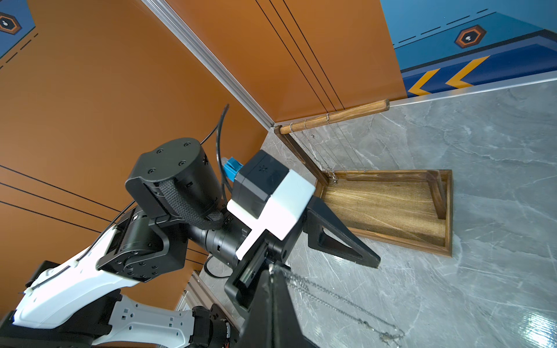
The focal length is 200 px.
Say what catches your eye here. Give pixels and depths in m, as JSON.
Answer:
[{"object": "top rod", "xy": [334, 116], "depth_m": 0.353}, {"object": "wooden jewelry stand", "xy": [391, 208], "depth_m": 0.448}]

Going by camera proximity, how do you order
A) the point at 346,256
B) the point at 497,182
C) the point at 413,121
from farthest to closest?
the point at 413,121
the point at 497,182
the point at 346,256

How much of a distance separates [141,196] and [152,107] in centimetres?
63.6

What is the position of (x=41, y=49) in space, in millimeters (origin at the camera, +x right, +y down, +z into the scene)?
(-629, -305, 530)

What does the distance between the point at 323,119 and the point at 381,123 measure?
32.1 cm

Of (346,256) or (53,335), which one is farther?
(53,335)

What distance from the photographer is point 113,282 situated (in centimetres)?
25.0

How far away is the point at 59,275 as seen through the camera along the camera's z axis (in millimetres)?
252

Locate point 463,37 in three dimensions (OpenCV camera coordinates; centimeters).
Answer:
(41.5, -26.7, 42.1)

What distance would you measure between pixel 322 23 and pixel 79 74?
2.357 feet

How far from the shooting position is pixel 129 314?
1.256 ft

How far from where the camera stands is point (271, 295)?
77 mm

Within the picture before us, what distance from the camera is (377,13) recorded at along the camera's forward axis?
45.2cm

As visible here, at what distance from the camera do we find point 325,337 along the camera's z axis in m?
0.408

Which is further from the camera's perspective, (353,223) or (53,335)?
(353,223)

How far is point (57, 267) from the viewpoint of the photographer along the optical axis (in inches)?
10.42

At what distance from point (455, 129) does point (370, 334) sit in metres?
0.450

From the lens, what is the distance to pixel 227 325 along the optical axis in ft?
1.844
